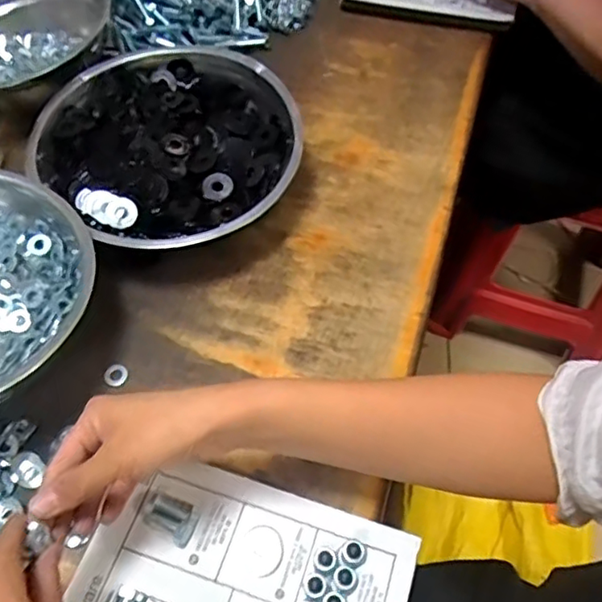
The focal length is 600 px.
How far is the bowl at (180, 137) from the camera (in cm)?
60.0
